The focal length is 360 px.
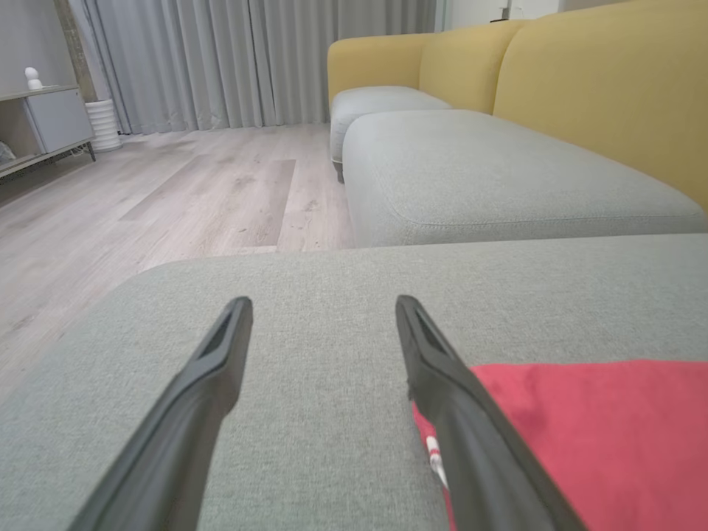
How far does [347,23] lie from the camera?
3.16 metres

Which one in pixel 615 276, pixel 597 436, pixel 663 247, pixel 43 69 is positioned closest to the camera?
pixel 597 436

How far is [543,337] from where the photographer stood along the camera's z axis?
10.62 inches

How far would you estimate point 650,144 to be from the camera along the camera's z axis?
0.79 m

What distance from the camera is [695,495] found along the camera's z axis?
14.6 centimetres

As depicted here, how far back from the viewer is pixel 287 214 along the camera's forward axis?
4.859ft

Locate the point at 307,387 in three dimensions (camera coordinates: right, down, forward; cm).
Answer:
(-3.1, 8.1, 23.3)

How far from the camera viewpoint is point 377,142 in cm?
101.1

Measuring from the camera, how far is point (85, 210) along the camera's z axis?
1.59 m

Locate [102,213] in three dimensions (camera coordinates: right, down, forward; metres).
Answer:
(-1.137, -0.238, 1.533)

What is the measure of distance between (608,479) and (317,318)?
20.5 cm

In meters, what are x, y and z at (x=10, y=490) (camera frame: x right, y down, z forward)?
(-0.197, 0.130, 0.177)

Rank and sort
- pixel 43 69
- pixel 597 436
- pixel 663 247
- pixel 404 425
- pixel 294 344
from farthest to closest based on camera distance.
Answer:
pixel 43 69, pixel 663 247, pixel 294 344, pixel 404 425, pixel 597 436

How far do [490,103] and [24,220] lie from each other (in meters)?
2.13

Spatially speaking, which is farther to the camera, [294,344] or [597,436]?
[294,344]

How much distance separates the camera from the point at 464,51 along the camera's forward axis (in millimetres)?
1779

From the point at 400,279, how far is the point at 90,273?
3.770 feet

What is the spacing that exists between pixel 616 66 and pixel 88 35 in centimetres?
383.9

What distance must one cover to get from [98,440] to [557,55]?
1.38 meters

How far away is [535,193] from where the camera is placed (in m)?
0.62

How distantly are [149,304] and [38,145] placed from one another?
7.717 feet

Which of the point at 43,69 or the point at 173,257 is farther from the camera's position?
the point at 43,69

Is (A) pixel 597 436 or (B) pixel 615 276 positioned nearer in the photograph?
(A) pixel 597 436
